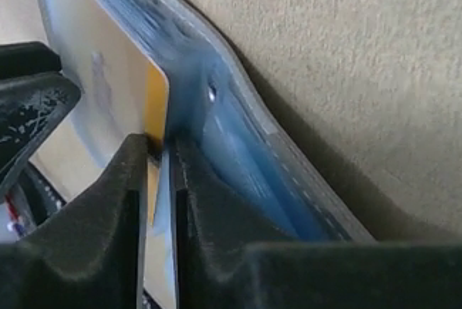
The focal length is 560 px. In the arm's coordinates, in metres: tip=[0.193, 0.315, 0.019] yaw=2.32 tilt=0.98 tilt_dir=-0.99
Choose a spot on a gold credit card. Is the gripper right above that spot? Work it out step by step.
Gold credit card: at (122, 84)
Where the gripper would land: (185, 130)
Gap right in the picture ≈ -0.015 m
Gap up in the picture ≈ 0.011 m
Picture right, in the arm's axes = (cos(yaw), sin(yaw)) = (cos(2.32), sin(2.32)) = (-0.681, 0.732)
Picture up, in the arm's axes = (-sin(yaw), cos(yaw)) = (-0.732, -0.681)
Move = gap right * picture right + gap up * picture up = -0.015 * (-0.681, 0.732) + 0.011 * (-0.732, -0.681) = (0.002, -0.018) m
Goal = tip + move = (0.193, 0.315) + (0.002, -0.018) = (0.195, 0.297) m
Distance to move = sqrt(0.002^2 + (-0.018)^2) = 0.018 m
Lined up (within 0.02 m)? 0.018 < 0.02, so yes
